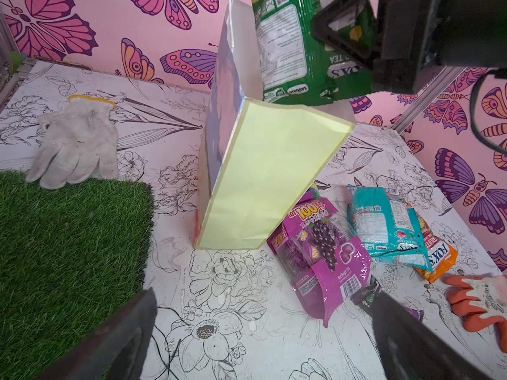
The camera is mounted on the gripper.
Operator: Turn the image a quarter turn counterclockwise. Which of the teal packet at pixel (385, 221) or the green packet at pixel (293, 44) would then be further left?
Robot: the green packet
Operator: Which of the green packet at pixel (293, 44) or the teal packet at pixel (385, 221) survives longer if the picture is cropped downward from its top?
Robot: the teal packet
Operator: Which half of the photo, left or right, would you crop off to get rid of the teal packet at pixel (385, 221)?
Robot: right
Operator: If the camera may only move in a straight line, which of the purple grape pouch at pixel (321, 256) or the green packet at pixel (293, 44) is the longer trip to bump?
Robot: the purple grape pouch
Operator: If the teal packet at pixel (385, 221) were moved to exactly where the green packet at pixel (293, 44) is, would it look smaller in the photo?
Robot: no
Operator: Supposing the image were spun a quarter turn twice, would the green packet at pixel (293, 44) lie to the right or left of the teal packet at pixel (385, 221)?
Robot: right
